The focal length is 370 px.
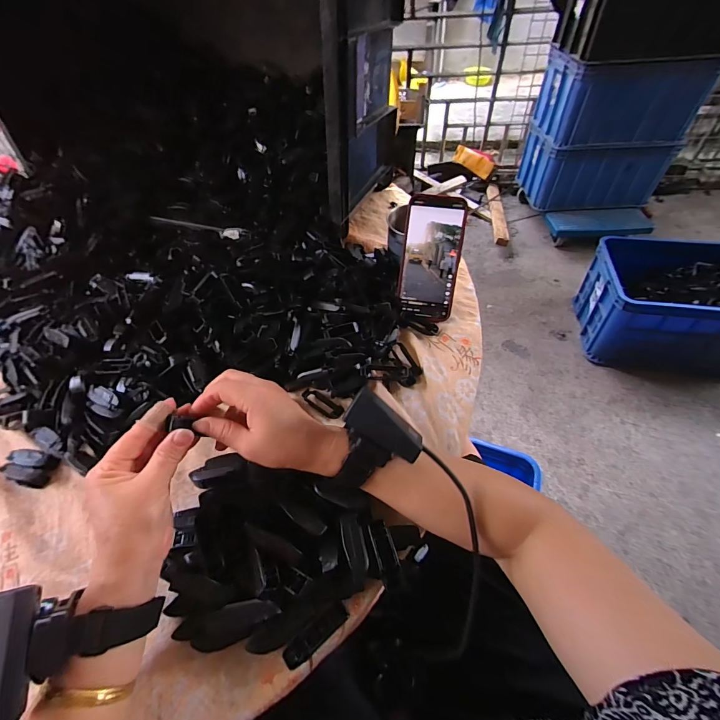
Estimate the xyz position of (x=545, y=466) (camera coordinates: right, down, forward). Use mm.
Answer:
(639, 366, 1272)

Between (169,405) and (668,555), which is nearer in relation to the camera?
(169,405)

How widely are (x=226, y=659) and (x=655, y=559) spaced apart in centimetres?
125.1

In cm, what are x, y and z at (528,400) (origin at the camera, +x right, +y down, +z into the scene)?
(65.3, 15.6, 143.5)

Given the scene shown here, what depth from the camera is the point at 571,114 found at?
168.7 cm

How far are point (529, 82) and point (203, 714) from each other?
2891 mm

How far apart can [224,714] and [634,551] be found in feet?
4.06

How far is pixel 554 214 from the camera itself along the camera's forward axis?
6.800ft

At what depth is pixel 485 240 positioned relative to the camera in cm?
213.6

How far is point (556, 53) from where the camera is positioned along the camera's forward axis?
1.71 meters

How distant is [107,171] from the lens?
25.34 inches

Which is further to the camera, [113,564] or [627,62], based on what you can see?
[627,62]

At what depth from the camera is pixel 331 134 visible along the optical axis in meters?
0.46

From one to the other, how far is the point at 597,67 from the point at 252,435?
6.690 ft

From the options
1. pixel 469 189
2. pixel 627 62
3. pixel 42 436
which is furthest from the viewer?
pixel 469 189

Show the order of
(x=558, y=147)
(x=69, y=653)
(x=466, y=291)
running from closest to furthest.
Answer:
(x=69, y=653), (x=466, y=291), (x=558, y=147)

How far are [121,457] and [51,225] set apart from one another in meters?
0.55

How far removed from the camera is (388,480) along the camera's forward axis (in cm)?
33.0

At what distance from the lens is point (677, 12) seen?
1281mm

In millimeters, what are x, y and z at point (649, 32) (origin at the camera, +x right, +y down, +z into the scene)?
(1057, -1198, 1350)

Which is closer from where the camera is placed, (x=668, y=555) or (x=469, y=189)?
(x=668, y=555)

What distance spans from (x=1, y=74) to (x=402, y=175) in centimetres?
191.6

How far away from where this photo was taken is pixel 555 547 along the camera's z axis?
29.7cm
